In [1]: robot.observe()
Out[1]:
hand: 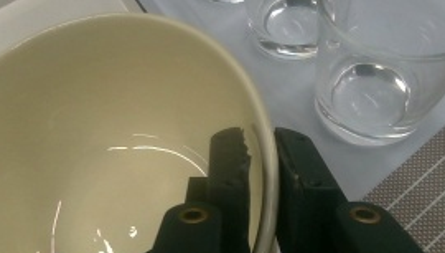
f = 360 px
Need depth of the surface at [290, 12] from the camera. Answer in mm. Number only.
221
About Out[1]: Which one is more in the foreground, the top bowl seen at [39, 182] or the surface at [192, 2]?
top bowl seen at [39, 182]
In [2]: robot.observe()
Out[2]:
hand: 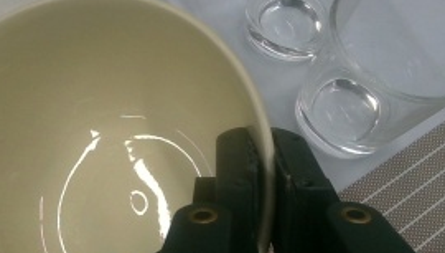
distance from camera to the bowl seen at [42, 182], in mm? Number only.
154
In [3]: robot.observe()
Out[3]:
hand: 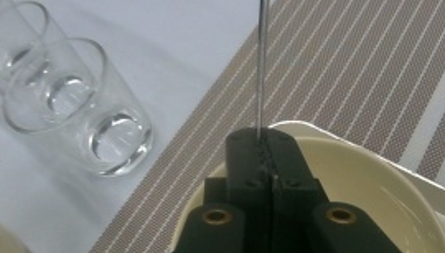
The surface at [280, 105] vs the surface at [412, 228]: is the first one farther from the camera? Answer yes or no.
Yes.
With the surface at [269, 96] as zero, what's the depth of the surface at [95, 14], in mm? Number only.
108
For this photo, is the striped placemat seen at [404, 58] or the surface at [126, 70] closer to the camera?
striped placemat seen at [404, 58]
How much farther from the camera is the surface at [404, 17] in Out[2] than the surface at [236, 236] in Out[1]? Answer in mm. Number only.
122
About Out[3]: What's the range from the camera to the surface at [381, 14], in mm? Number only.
289
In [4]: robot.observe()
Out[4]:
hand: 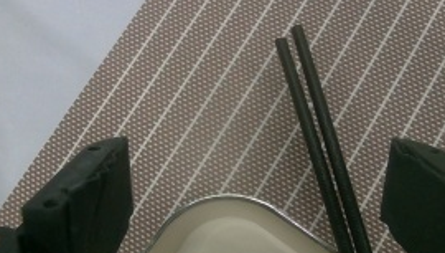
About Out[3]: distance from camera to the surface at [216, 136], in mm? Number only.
274
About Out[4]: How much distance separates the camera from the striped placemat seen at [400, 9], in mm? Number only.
157
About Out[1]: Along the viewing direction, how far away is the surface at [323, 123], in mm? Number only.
214
